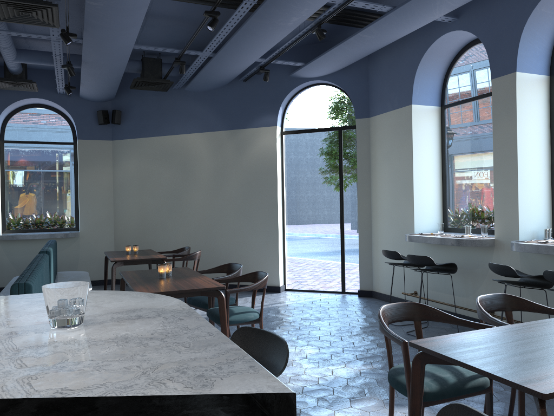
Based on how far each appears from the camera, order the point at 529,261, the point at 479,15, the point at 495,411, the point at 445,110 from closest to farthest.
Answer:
the point at 495,411
the point at 529,261
the point at 479,15
the point at 445,110

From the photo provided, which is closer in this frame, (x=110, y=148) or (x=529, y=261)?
(x=529, y=261)

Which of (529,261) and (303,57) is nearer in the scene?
(529,261)

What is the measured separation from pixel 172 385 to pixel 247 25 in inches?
205

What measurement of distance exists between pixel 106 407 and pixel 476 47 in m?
6.17

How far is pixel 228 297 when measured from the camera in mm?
3939

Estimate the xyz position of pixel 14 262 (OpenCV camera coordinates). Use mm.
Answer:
(-4554, 943, 8319)

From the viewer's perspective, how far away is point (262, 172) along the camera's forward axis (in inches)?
308

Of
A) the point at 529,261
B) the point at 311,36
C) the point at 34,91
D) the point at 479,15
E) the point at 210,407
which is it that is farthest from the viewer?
the point at 34,91

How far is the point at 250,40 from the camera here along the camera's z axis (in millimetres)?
5771

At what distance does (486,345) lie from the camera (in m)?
2.11

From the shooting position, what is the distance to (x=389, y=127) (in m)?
6.72

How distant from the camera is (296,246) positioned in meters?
7.84

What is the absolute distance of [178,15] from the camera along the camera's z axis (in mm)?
6267

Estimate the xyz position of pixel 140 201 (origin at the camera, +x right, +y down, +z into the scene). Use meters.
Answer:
(-2.47, -0.12, 8.73)

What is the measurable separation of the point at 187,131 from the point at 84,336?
7502 mm

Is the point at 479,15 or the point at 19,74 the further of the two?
the point at 19,74

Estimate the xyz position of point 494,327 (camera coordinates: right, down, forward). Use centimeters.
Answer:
(109, 60, 241)

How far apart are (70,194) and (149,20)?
4164 mm

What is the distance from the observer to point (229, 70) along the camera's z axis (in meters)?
6.96

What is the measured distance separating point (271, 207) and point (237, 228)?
2.32 ft

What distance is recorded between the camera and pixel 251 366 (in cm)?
86

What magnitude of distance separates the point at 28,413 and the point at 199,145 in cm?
757
